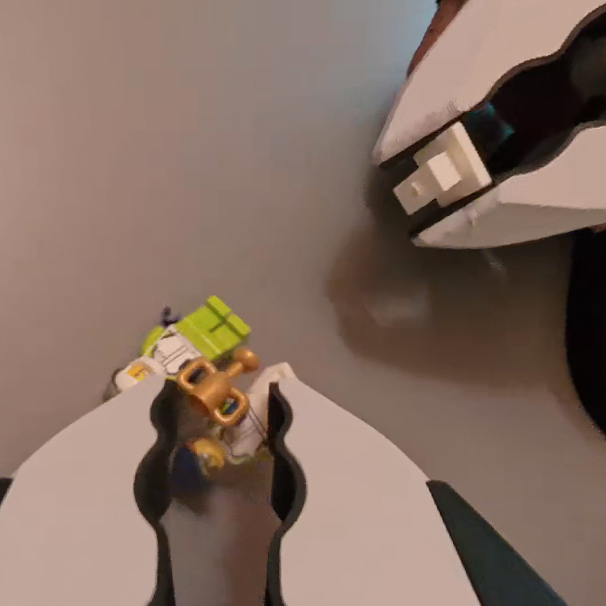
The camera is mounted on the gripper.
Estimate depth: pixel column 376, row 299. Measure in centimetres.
approximately 20.7 centimetres
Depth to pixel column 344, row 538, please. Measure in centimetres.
approximately 7.9 centimetres
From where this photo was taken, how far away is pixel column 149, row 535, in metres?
approximately 0.074 metres
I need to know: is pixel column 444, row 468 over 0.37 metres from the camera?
no
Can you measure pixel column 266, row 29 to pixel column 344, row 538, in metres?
approximately 0.181 metres
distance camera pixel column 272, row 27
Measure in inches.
approximately 8.4 inches
